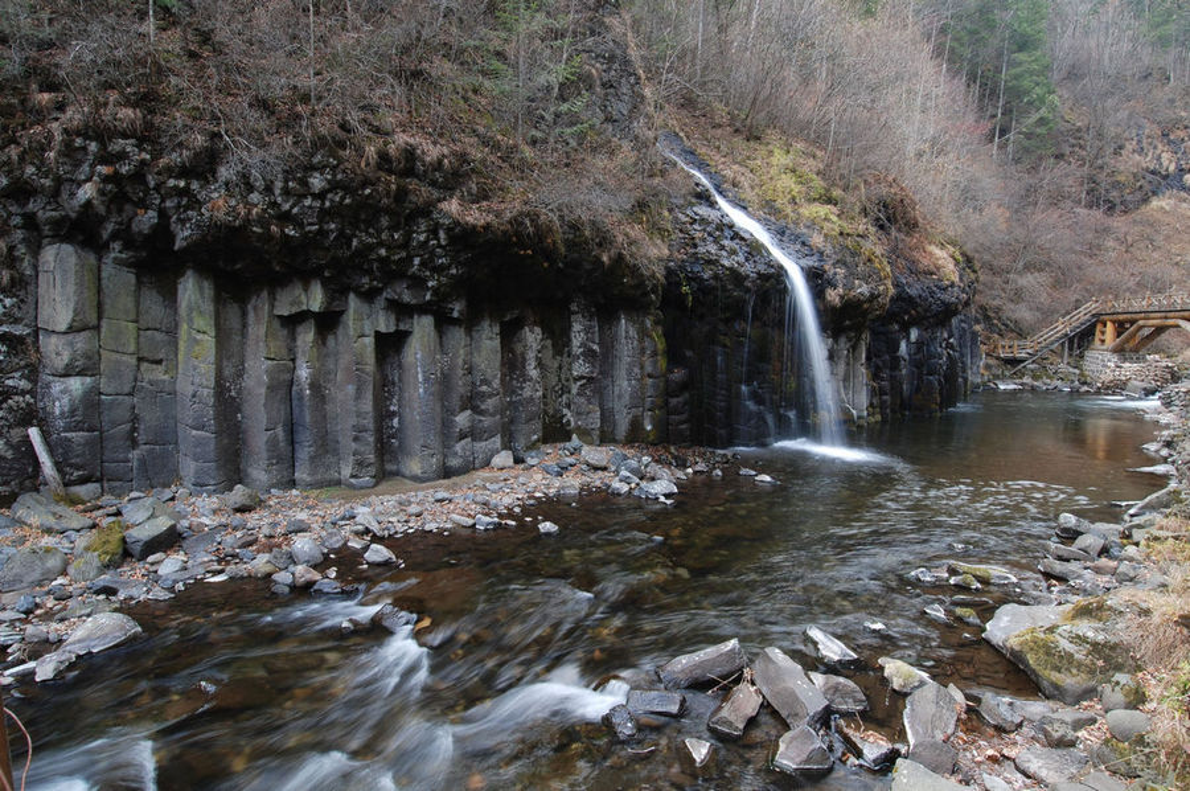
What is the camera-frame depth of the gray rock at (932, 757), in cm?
396.5
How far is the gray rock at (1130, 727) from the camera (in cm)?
393.4
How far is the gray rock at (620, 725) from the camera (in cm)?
454.7
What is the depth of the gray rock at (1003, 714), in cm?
437.5
